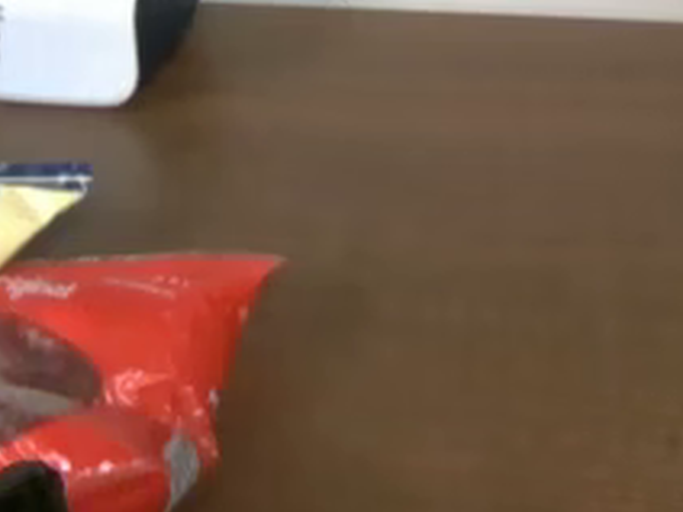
Behind the point at (426, 284), at a greater camera distance, sits the point at (130, 98), by 14.3 cm.
The real-world distance between the point at (130, 98) and the point at (426, 284) is approximately 21.7 cm.
The camera is separated from the point at (597, 104) by 51.2 cm.
